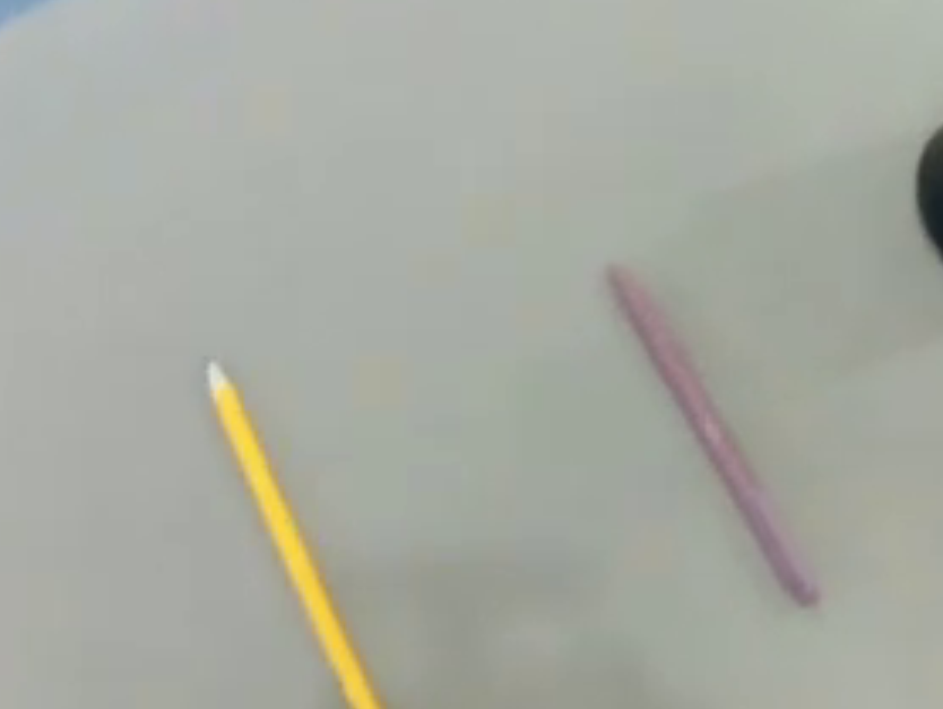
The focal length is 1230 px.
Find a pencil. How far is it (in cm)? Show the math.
Position in the image: (639, 310)
Edge pixels: (616, 265), (812, 606)
Size in the image = sqrt((812 - 616)**2 + (606 - 265)**2) = 393 px
Actual size ~ 14.4 cm
Distance = focal length * actual size / size in the image = 1230 * 14.4 / 393 = 45.1 cm
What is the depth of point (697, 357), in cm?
44.8
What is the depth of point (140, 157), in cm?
45.5
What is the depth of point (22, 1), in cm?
148.5
